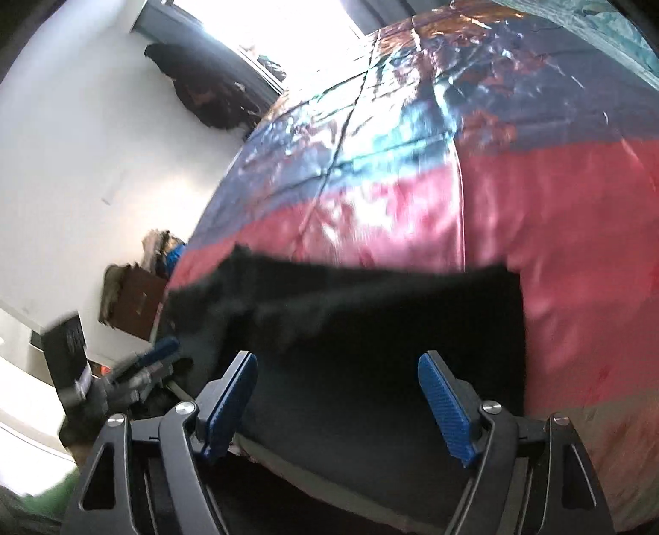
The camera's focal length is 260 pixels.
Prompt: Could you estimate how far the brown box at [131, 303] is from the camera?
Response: About 134.4 cm.

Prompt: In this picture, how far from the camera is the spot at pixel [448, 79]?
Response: About 30.1 cm.

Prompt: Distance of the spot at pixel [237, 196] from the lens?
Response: About 58.8 cm.

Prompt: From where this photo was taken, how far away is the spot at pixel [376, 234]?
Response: About 25.5 cm.

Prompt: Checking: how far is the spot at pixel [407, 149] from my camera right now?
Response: About 28.8 cm.

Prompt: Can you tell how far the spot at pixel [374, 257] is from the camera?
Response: About 24.3 cm.

